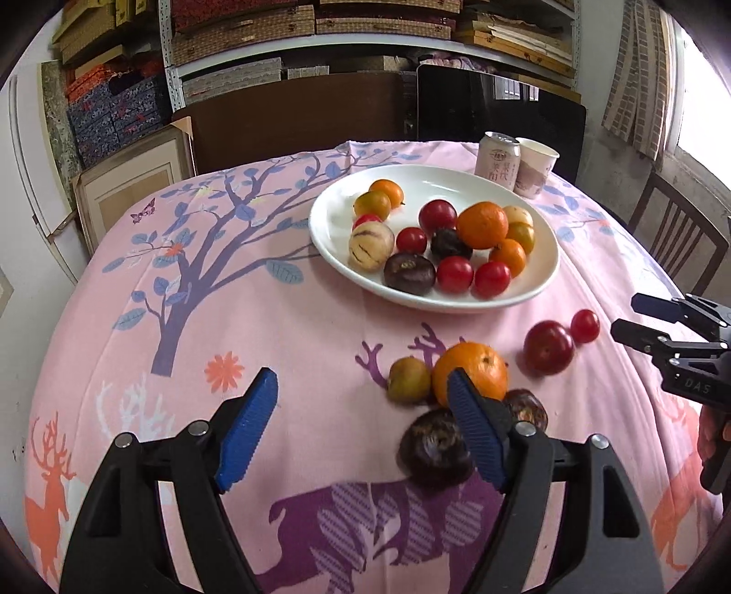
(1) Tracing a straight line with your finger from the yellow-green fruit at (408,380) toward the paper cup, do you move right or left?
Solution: Right.
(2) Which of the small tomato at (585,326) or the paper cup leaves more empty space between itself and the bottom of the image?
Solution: The paper cup.
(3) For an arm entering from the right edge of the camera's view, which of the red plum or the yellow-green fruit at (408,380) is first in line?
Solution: The red plum.
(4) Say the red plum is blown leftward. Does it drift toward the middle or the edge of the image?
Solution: The middle.
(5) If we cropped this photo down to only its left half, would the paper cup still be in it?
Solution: No.
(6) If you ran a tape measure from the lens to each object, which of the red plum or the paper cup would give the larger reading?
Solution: The paper cup.
